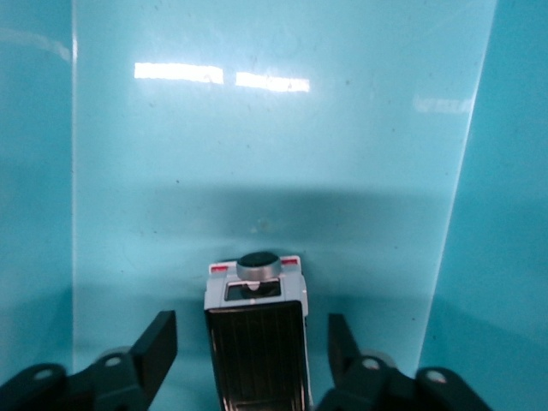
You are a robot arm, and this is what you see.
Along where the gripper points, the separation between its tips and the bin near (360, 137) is 3.0 centimeters.
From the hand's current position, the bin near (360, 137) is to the right.
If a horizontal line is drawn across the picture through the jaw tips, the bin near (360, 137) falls above it.
